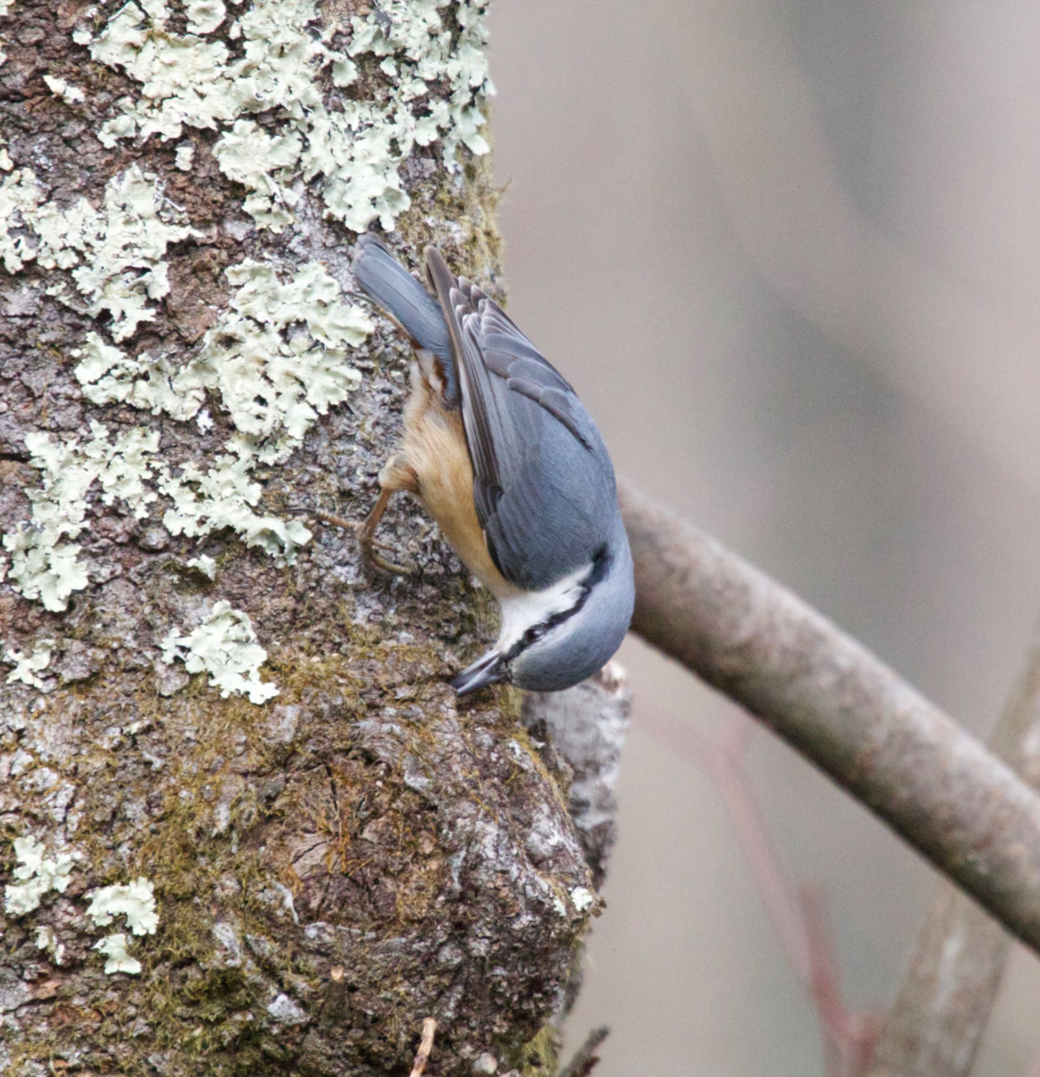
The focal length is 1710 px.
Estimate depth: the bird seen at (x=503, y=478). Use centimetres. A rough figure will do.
approximately 42 cm
